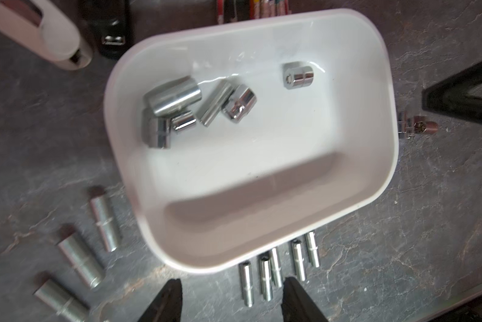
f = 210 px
> gripper to the clustered sockets at <172, 96>: go left or go right? Reply in plain English.
From the hand's current position, the clustered sockets at <172, 96> are to the left.
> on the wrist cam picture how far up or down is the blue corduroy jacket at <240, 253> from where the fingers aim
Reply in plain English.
The camera can't see the blue corduroy jacket from here.
> Do you have the single socket in sight? (Y/N)
Y
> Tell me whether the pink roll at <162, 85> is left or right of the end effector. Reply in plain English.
I can't spot any pink roll.
